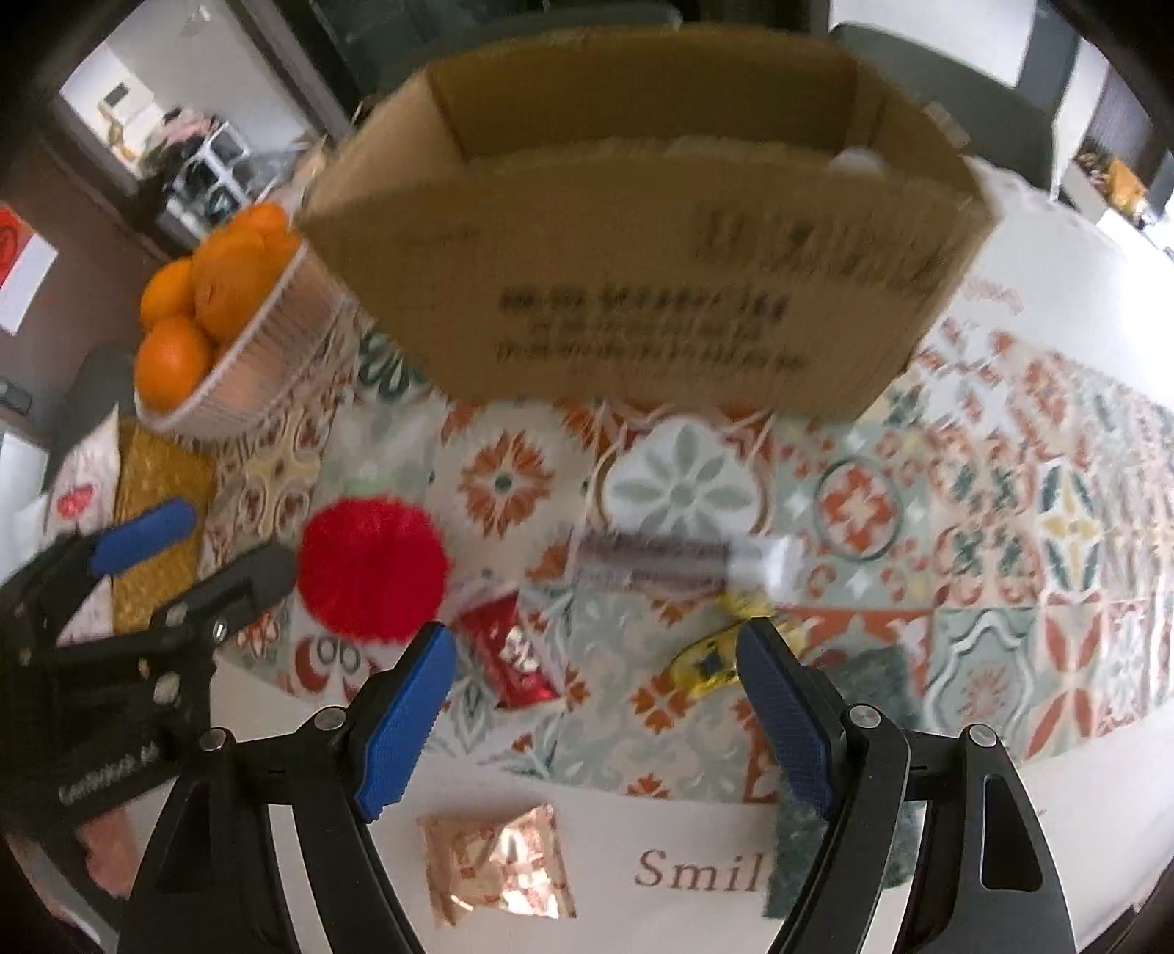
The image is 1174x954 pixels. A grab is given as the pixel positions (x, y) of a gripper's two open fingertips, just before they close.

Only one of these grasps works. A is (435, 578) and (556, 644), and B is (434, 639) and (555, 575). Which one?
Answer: B

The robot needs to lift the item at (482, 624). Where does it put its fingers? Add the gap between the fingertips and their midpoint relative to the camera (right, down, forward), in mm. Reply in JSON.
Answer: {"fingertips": [[474, 672], [554, 634]], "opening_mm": 46, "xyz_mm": [-39, 72, 207]}

